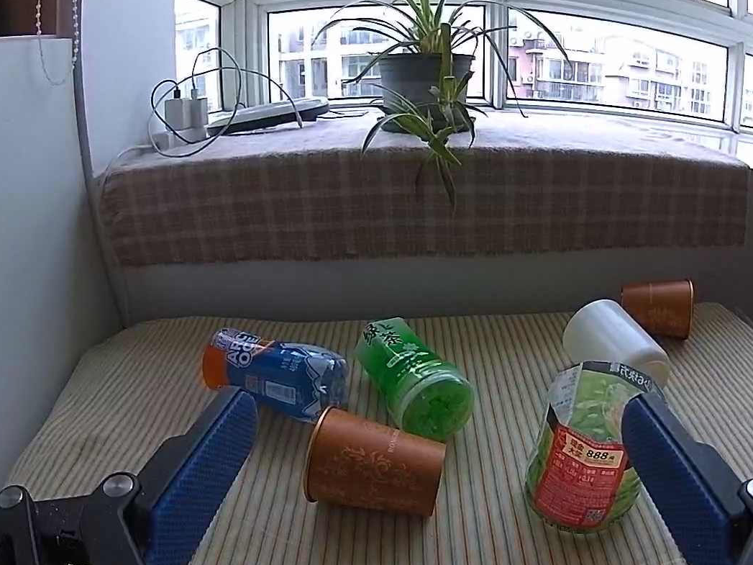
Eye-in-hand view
Determine whether the green bottle is narrower than 0.031 meters. (Y/N)
Answer: N
Find the distance between the orange paper cup located at (x=363, y=464) and the camera. In m, please. Answer in a sentence.
Answer: The depth is 0.255 meters.
How far is the green bottle from where the picture was taken? In m, please. Tell me briefly.
Answer: About 0.321 meters.
What is the direct line distance between the orange paper cup located at (x=363, y=464) and the green bottle located at (x=427, y=396)? In m, please. Answer in a sentence.
Answer: That's roughly 0.081 meters.
